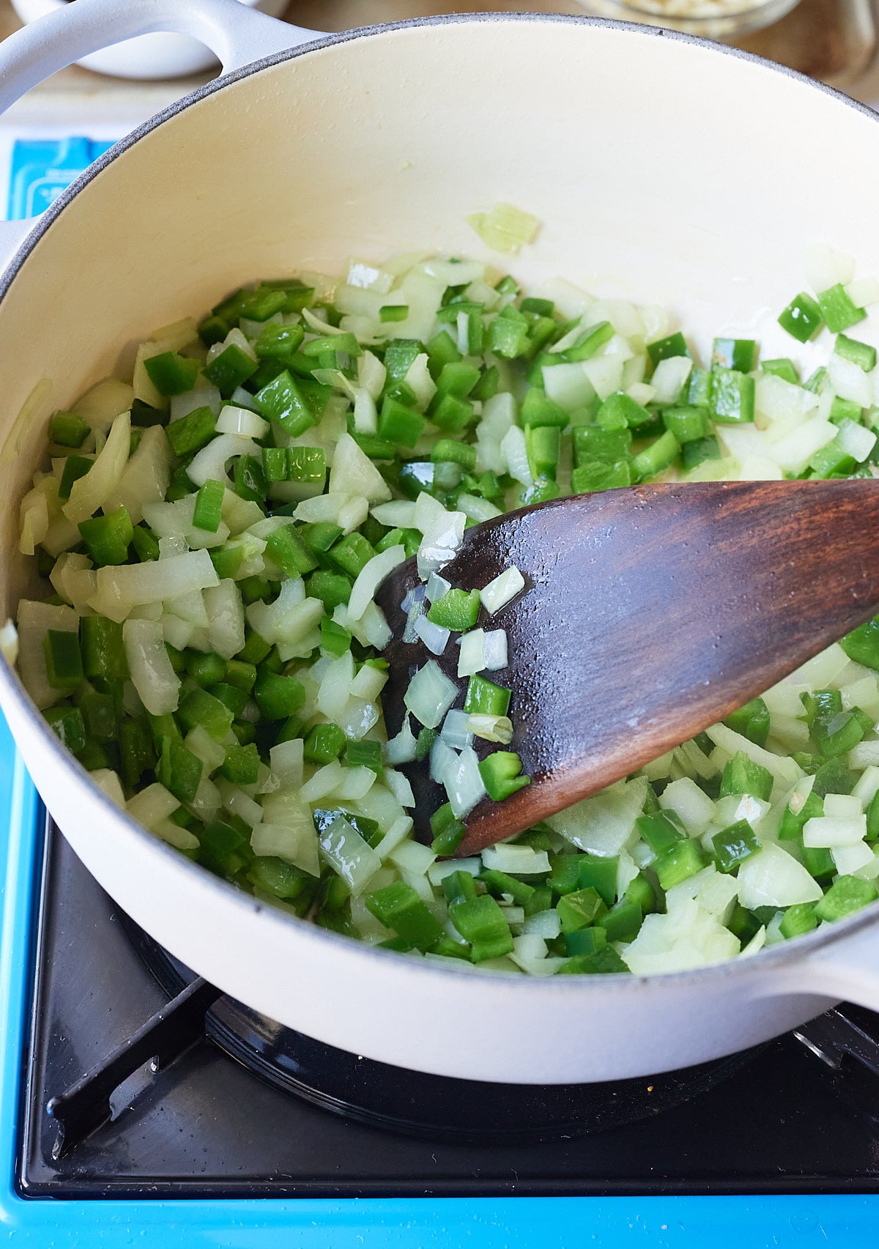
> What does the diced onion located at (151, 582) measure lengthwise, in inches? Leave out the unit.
1.2
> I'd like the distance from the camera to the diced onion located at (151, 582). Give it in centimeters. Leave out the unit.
40.2
